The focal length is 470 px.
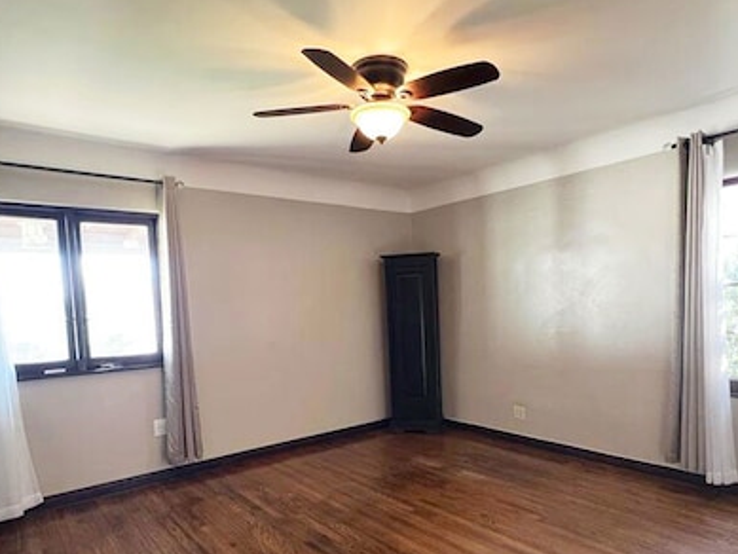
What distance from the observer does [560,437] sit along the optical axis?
4.01 metres

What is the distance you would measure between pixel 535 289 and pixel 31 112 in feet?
13.0

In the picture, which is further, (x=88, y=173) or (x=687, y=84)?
(x=88, y=173)

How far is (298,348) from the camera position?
180 inches

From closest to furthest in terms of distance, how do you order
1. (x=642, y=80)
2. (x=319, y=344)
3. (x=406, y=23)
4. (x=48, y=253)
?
(x=406, y=23)
(x=642, y=80)
(x=48, y=253)
(x=319, y=344)

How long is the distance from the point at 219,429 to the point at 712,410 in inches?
148

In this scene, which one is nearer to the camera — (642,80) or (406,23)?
(406,23)

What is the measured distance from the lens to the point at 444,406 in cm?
512

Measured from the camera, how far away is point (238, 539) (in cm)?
264

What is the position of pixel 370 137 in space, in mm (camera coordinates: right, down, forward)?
(18, -701, 2623)

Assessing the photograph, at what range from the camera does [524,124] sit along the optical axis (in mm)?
3585

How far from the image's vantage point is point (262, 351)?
4345 mm

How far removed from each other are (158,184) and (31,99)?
3.53ft

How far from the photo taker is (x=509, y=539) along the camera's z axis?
97.6 inches

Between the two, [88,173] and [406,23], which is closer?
[406,23]

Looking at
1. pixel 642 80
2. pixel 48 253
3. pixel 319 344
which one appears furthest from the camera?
pixel 319 344

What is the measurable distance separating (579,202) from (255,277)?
2880mm

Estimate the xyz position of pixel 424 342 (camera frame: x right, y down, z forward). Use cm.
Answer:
(59, 73, 494)

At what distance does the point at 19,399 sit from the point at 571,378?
13.8 feet

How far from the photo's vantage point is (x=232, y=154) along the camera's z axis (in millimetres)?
4112

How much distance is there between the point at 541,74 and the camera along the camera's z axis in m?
2.81

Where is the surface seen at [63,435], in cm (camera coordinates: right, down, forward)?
(-221, 117, 337)

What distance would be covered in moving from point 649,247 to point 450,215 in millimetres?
2058
